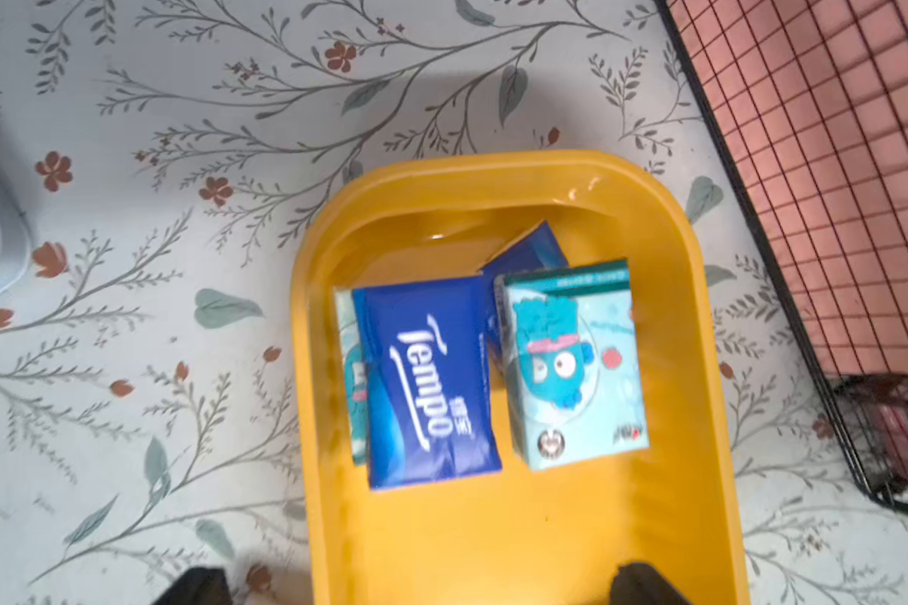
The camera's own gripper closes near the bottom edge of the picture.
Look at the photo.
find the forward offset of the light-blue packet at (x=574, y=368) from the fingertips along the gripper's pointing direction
roughly 10.1 centimeters
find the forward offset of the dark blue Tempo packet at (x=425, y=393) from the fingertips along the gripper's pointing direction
roughly 8.9 centimeters
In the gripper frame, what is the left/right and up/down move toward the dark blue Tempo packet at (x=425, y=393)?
right 0.5 centimeters, down 2.3 centimeters
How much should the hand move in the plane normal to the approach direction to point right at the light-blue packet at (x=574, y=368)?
right 6.3 centimeters, down 2.1 centimeters
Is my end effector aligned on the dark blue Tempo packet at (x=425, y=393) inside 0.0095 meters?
no
